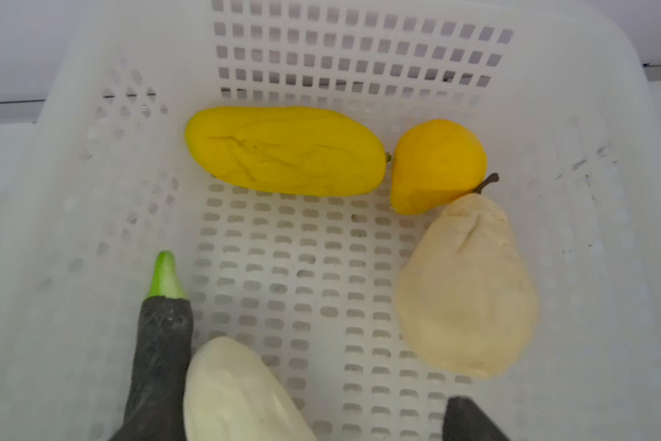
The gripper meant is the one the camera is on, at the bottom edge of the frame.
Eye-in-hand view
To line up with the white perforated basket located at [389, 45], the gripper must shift right.
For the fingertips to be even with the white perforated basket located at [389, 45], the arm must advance 7 in.
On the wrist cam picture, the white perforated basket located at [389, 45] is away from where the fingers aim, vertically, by 2 in up.
